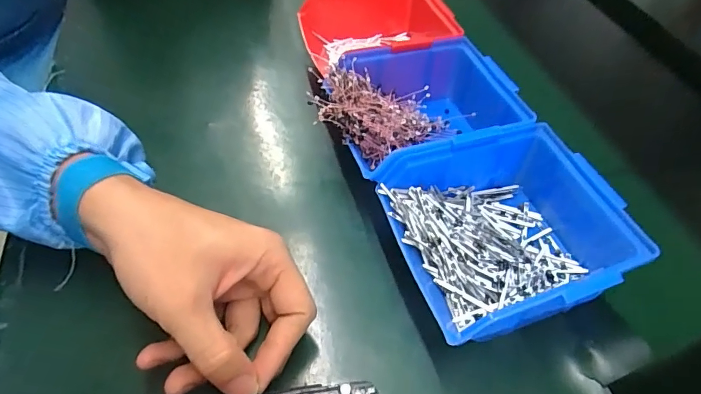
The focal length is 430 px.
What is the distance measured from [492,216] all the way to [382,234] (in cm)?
8.8

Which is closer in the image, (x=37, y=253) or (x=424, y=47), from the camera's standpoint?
(x=37, y=253)

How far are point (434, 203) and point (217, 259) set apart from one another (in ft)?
0.503

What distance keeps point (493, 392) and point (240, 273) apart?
168 millimetres

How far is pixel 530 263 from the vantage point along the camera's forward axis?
297mm

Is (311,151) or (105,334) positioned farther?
(311,151)

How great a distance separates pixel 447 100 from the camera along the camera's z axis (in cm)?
41.1

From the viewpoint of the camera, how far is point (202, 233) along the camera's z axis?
226 millimetres

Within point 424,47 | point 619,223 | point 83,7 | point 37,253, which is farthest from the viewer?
point 83,7

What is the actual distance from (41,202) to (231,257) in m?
0.114

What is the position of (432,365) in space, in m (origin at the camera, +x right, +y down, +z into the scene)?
(0.051, 0.104, 0.263)

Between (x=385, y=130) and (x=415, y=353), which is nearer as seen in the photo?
(x=415, y=353)

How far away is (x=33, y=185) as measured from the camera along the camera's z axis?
246 millimetres

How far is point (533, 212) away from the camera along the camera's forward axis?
0.329 meters

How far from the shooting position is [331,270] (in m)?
0.317

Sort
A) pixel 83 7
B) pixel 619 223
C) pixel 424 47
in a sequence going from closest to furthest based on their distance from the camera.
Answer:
1. pixel 619 223
2. pixel 424 47
3. pixel 83 7

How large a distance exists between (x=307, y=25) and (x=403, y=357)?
1.120ft

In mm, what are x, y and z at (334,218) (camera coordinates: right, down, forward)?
(-12, 17, 338)

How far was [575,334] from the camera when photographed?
0.905 feet

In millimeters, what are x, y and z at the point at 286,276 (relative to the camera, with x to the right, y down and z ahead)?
(-35, 44, 239)

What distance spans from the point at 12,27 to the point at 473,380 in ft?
2.389

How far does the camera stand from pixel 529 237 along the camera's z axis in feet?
1.038

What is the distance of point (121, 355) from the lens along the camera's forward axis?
265 millimetres
